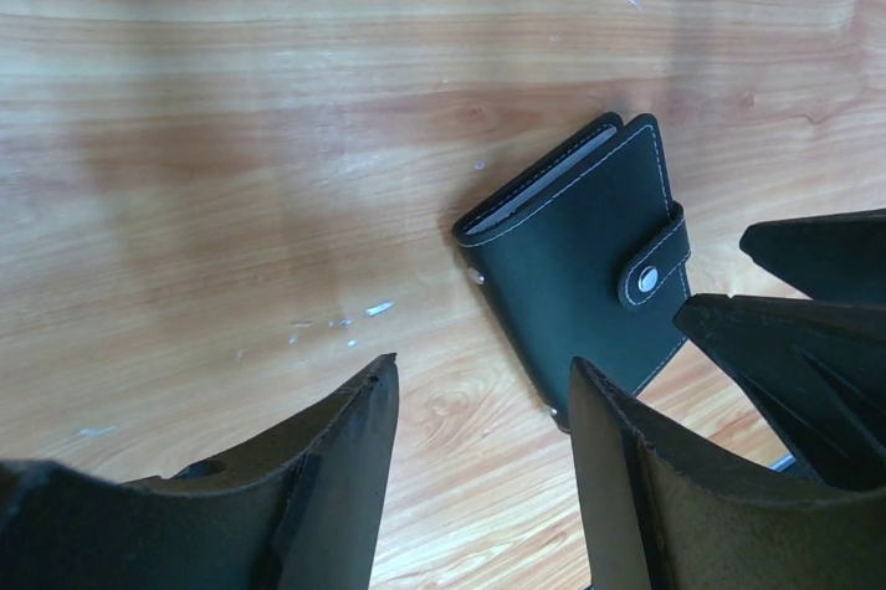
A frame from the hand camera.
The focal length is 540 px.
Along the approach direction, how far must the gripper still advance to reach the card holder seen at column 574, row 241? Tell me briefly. Around 0.045m to go.
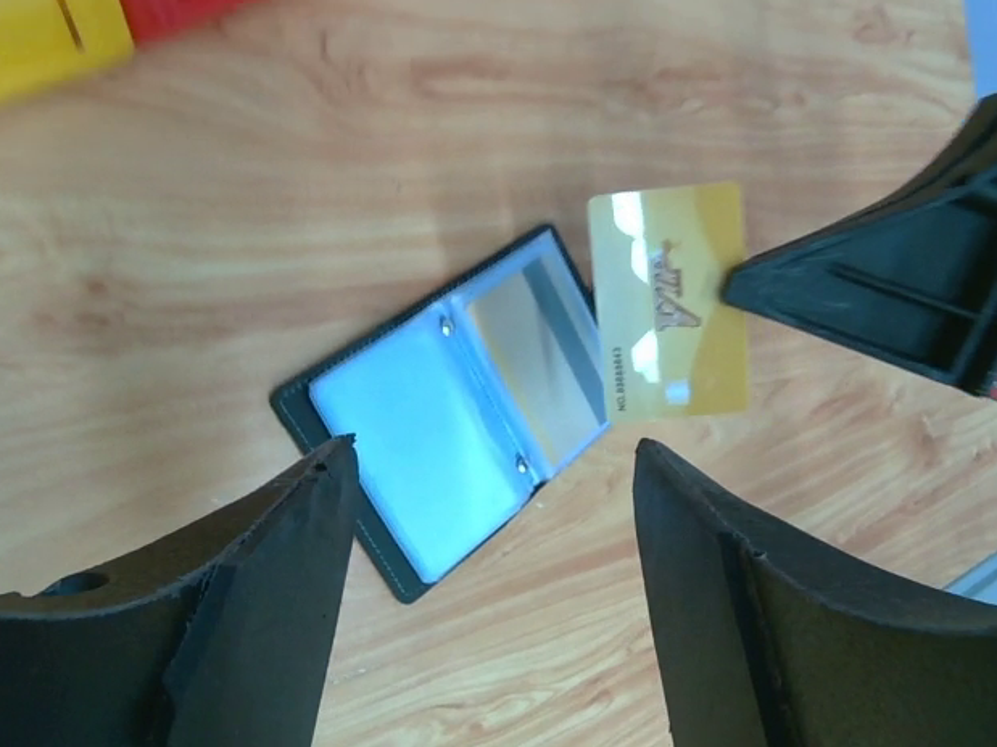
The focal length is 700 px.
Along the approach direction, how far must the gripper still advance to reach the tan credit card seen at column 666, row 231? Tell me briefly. Around 0.108m to go.
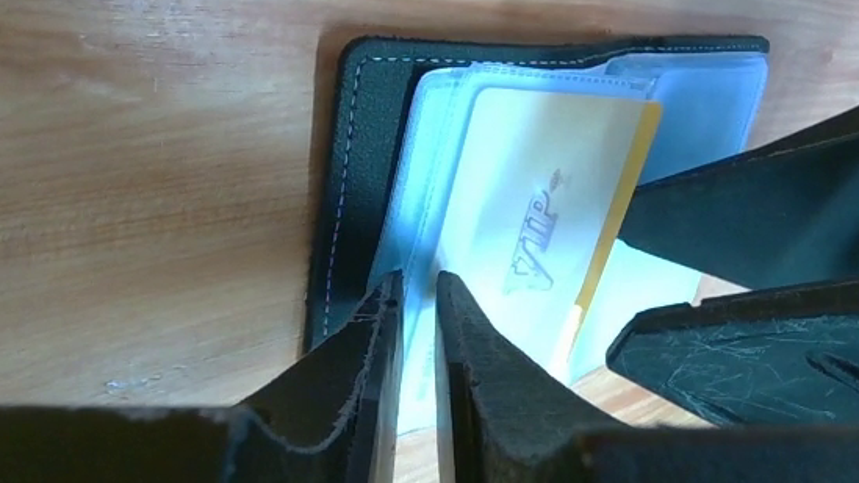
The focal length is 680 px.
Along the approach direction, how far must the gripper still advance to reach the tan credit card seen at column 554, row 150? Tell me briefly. Around 0.025m to go.
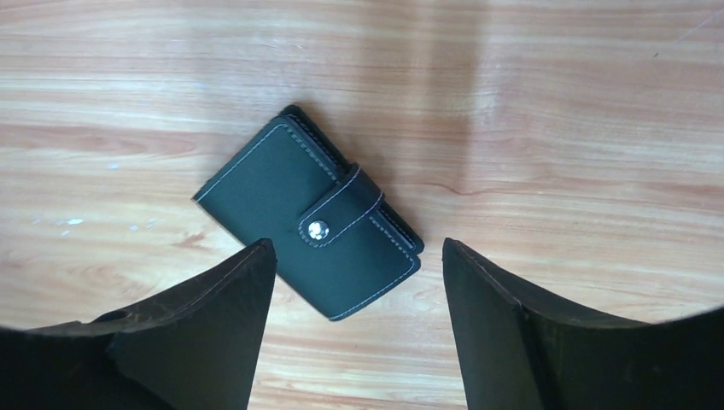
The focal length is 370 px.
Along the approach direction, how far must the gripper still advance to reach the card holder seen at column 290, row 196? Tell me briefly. Around 0.035m to go.
